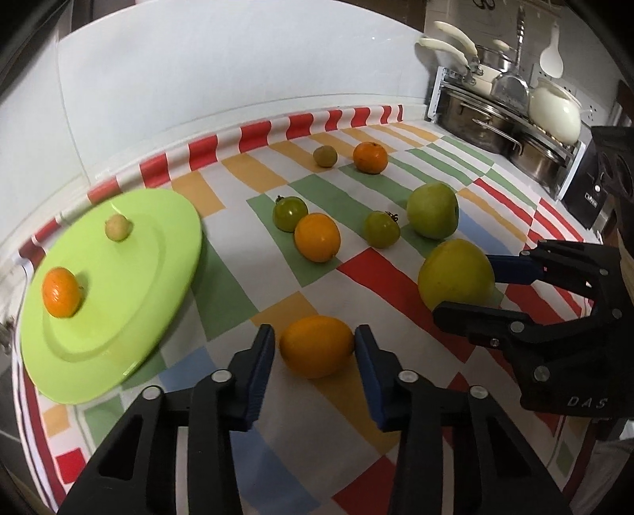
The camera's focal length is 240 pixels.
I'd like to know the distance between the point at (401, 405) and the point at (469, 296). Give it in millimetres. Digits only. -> 72
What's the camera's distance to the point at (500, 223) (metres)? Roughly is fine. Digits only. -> 0.23
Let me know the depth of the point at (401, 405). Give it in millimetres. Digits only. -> 68
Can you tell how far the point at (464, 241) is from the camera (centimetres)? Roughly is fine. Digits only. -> 12
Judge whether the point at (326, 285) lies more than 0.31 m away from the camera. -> no
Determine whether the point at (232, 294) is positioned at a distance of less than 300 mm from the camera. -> yes
